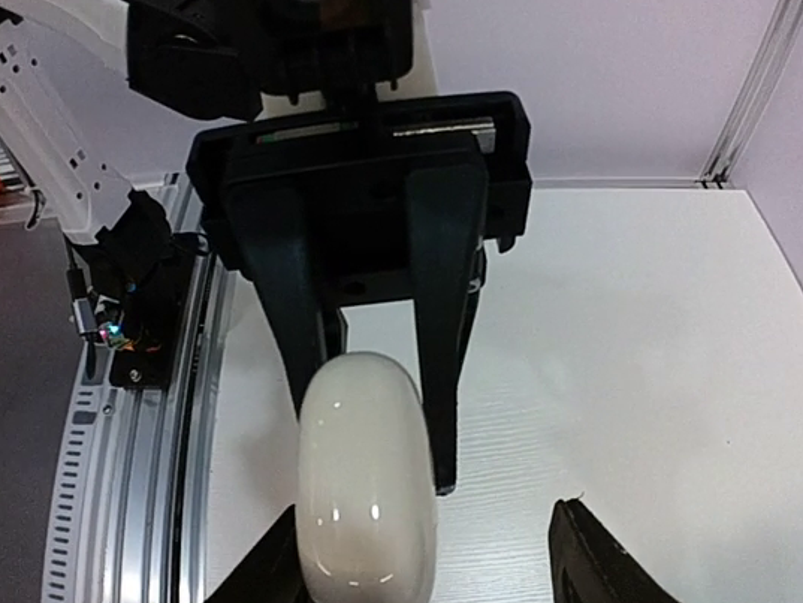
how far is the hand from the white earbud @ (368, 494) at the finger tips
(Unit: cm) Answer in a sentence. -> From the end effector fingertips to the white earbud @ (368, 494) it is 2.7cm.
